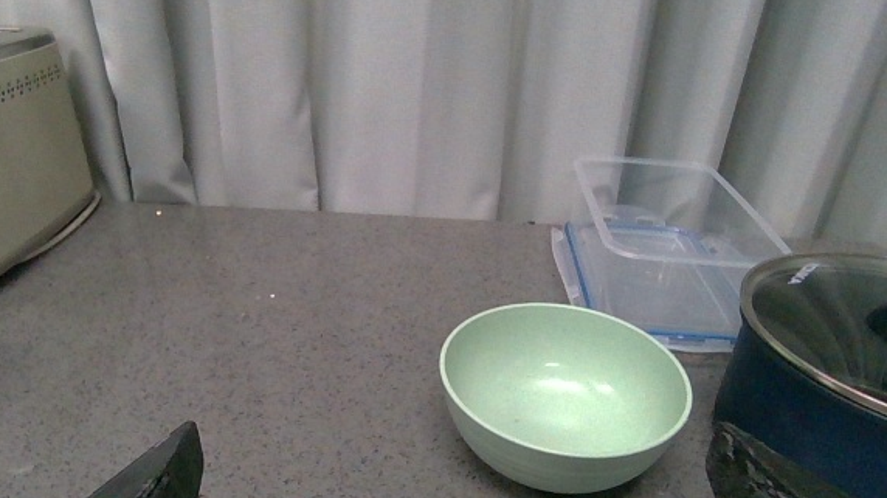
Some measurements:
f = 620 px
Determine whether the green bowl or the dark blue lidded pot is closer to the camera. the dark blue lidded pot
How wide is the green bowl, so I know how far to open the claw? 12.8 centimeters
